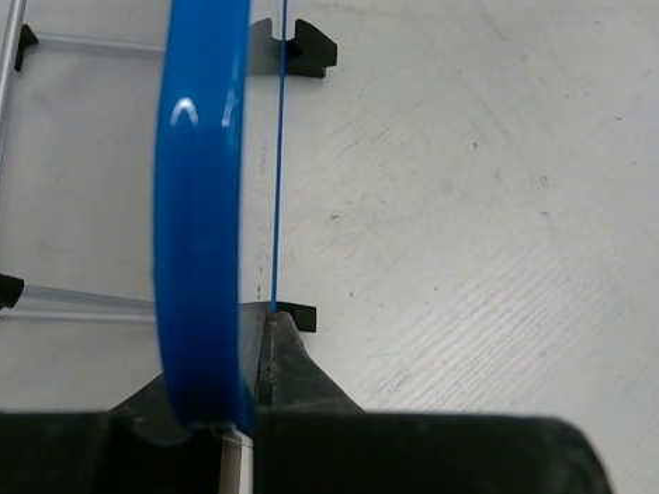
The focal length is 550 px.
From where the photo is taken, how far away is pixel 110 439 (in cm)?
3.9

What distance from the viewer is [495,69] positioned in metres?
0.343

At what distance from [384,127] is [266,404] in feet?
0.851

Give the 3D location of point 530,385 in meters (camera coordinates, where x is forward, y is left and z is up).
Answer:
(0.308, -0.108, -0.075)

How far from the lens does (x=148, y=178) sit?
290 millimetres

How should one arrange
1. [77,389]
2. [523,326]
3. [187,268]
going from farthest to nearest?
[523,326] → [77,389] → [187,268]

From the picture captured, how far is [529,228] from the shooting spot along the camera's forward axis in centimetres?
32.6

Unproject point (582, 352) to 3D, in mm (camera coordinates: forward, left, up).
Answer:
(317, -140, -59)

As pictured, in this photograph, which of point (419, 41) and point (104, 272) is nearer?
point (104, 272)

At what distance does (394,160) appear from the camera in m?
0.319

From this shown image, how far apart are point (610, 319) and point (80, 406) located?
291 millimetres

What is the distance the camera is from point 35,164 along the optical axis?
279mm

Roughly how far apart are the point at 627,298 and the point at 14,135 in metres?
0.352

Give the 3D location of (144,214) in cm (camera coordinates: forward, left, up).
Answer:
(28.6, 9.9, 1.8)

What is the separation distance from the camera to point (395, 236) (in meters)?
0.310

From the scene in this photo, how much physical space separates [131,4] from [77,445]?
32.7 cm

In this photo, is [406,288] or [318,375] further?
[406,288]

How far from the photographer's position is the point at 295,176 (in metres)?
0.306

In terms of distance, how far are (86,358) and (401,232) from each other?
0.588ft

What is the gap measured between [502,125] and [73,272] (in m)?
0.255

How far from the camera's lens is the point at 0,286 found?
0.173 meters

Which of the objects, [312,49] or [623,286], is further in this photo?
[623,286]

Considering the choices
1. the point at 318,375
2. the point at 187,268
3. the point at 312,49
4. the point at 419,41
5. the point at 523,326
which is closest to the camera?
the point at 187,268
